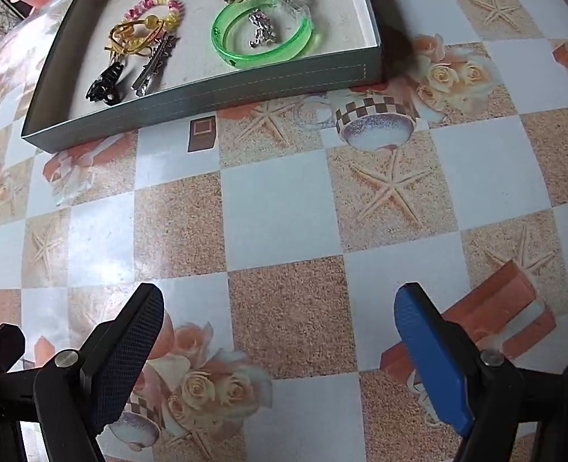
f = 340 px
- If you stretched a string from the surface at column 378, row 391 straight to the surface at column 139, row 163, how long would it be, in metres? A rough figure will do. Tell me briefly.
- Just about 0.21 m.
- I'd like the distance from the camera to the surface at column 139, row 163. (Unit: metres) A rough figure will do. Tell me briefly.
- Somewhere near 0.23 m.
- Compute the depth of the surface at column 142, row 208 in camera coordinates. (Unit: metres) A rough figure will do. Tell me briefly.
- I'd estimate 0.22 m.
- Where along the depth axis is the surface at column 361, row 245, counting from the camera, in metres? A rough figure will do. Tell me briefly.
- 0.18 m.
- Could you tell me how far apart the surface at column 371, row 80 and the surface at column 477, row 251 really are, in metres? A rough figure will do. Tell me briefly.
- Best guess: 0.12 m.
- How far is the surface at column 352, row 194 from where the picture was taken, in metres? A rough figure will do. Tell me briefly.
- It's about 0.19 m away.
